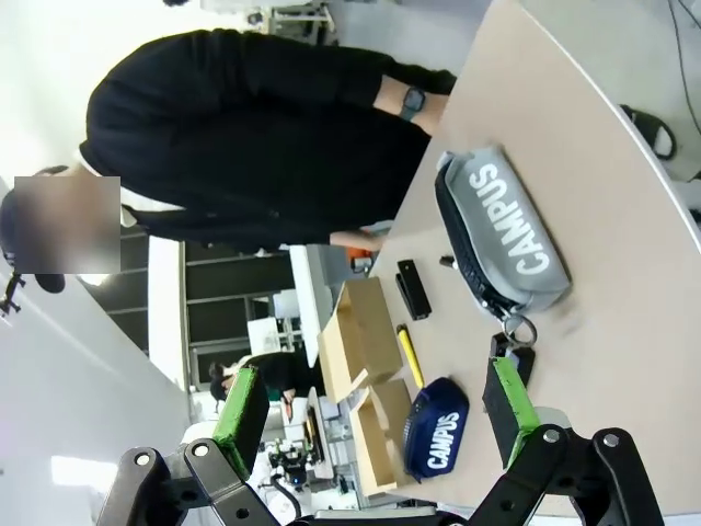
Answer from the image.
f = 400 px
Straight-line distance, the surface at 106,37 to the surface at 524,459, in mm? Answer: About 3172 mm.
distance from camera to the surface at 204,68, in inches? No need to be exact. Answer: About 24 in.
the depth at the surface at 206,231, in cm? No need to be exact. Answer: About 86 cm.
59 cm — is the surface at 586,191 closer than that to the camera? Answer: Yes.
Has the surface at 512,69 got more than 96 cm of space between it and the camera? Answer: No.
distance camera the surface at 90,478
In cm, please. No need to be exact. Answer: About 212 cm.
